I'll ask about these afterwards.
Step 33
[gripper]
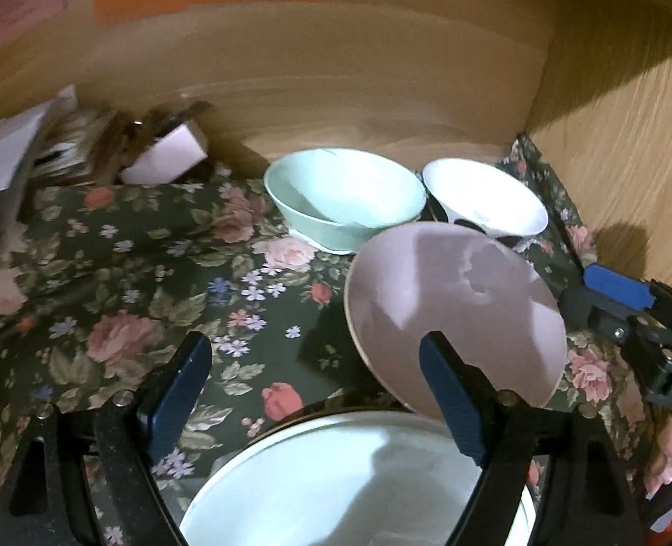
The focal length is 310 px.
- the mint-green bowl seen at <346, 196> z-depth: 0.323 metres
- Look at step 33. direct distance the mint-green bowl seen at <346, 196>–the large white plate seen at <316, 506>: 0.285 metres
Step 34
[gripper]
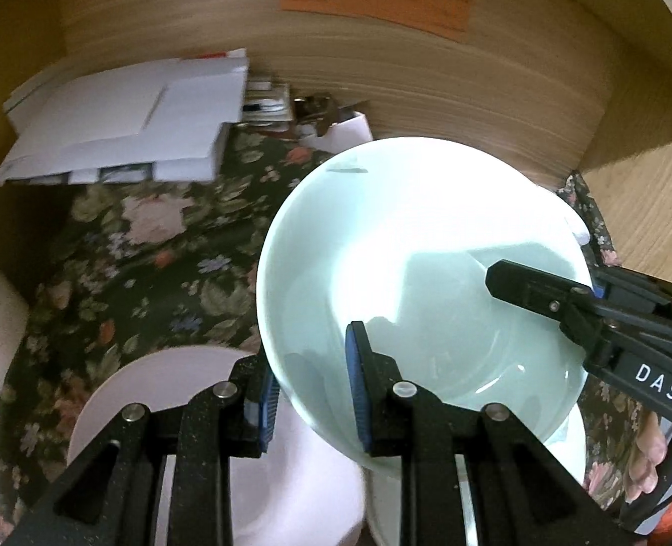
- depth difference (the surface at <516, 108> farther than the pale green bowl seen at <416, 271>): 0.176 metres
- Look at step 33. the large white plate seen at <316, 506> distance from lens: 0.137 metres
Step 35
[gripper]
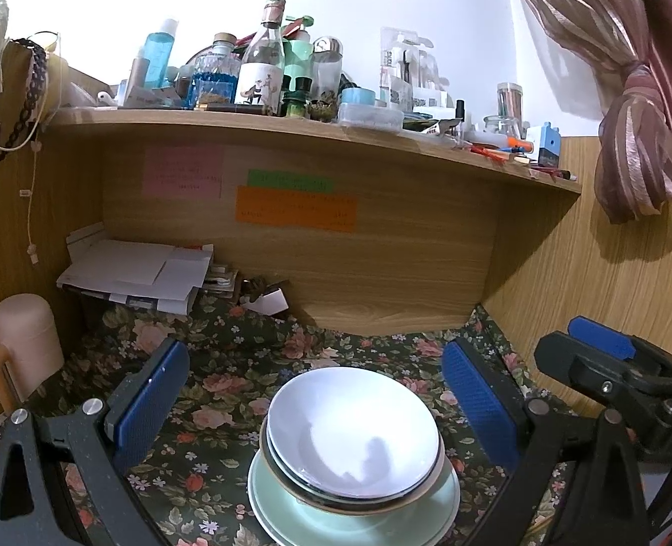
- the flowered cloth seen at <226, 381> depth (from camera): 0.395 metres
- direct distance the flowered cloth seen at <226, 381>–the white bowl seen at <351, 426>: 0.204 metres
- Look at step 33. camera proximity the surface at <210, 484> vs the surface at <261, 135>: The surface at <210, 484>
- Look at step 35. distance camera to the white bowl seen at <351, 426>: 0.280 metres
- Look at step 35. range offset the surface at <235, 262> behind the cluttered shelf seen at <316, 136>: 0.242 metres
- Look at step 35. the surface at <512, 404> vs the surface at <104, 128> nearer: The surface at <512, 404>
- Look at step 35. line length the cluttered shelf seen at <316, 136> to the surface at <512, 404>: 0.280 metres
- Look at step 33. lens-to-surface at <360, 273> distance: 0.195 metres
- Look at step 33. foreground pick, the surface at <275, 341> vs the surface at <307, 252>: The surface at <275, 341>
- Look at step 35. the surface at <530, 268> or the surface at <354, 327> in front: The surface at <530, 268>
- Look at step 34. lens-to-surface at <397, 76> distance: 0.296 metres
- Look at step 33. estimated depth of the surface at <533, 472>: 0.150 metres
